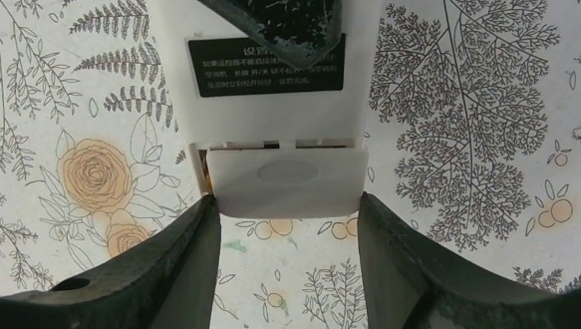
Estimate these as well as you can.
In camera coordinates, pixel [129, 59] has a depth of 20.5cm.
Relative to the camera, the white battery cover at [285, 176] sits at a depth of 13.5cm.
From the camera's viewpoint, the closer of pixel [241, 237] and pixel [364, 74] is pixel [364, 74].
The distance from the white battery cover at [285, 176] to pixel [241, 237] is 9.6cm.
